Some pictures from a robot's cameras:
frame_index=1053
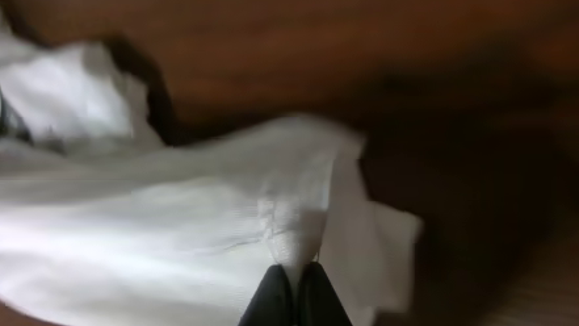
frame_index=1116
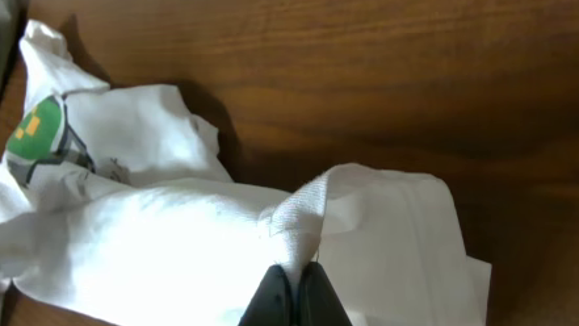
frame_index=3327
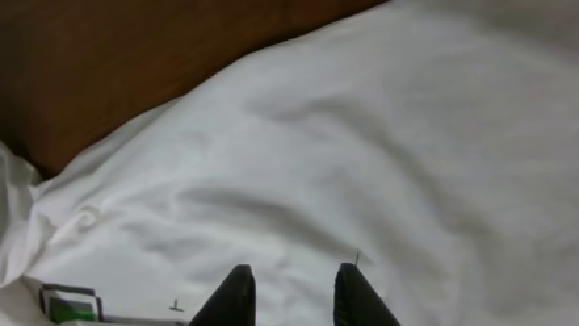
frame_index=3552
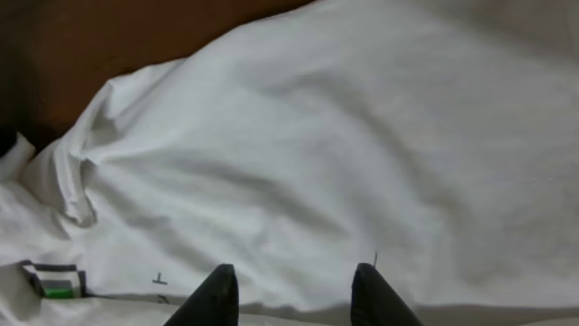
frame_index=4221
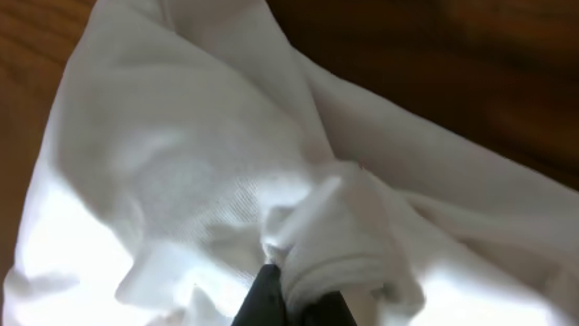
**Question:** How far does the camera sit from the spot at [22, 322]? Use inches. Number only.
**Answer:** 7.4

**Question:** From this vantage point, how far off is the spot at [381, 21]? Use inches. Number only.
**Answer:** 5.7

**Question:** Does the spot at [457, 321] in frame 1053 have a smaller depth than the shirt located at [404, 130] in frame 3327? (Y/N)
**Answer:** Y

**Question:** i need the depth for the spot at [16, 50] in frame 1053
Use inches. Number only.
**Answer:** 13.2

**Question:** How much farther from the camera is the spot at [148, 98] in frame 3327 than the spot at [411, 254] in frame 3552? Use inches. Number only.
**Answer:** 3.3

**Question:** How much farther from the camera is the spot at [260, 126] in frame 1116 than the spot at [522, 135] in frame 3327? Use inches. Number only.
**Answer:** 3.2

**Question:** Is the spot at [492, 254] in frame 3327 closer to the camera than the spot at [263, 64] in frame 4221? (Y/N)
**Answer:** N

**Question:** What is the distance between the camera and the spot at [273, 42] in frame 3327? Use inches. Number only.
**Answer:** 9.9

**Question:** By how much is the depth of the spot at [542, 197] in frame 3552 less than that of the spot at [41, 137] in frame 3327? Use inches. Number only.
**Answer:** 6.9

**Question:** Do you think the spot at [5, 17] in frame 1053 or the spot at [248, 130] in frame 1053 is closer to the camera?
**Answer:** spot at [248, 130] in frame 1053

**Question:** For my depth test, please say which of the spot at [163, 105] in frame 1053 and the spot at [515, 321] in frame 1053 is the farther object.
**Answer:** spot at [163, 105] in frame 1053

